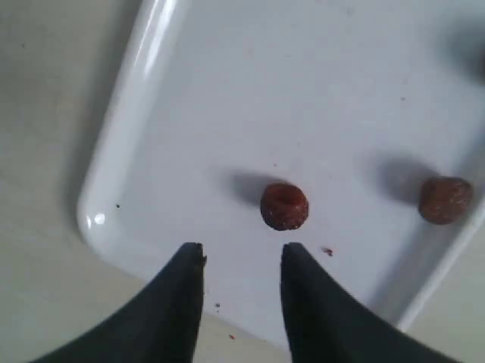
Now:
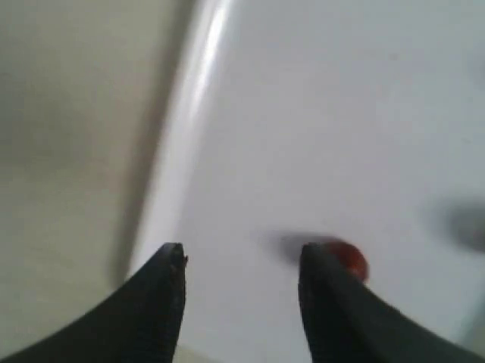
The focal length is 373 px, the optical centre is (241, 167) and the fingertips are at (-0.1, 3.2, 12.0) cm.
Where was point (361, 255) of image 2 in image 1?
[303, 196]
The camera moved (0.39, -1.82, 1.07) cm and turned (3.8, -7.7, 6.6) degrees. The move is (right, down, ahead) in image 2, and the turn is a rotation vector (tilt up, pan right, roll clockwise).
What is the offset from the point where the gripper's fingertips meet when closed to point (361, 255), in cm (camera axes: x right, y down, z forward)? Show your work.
In image 1: (303, 196)
Lens distortion: small
Without the rotation = (303, 196) rotated by (-3.8, 7.7, -6.6) degrees = (361, 212)
Shift in y = 212 - 255 = -43 px
Pixels from centre = 212 - 167 = 45 px
Depth = (focal length × move down - pixels from centre × move ahead) / shift = (373 × (-1.82) - 45 × 1.07) / (-43) = (-678.86 - 48.15) / (-43) = -727.01 / (-43) = 16.9 cm
Right of the camera = (x - centre x) × depth / focal length = (361 - 241) × 16.9 / 373 = 5.4 cm
Down from the camera = (y - centre y) × depth / focal length = (255 - 167) × 16.9 / 373 = 4.0 cm
Offset = (right, down, depth) - fingertips = (5.4, 4.0, 16.9) - (-0.1, 3.2, 12.0) = (5.5, 0.8, 4.9) cm
Between the fingers? no
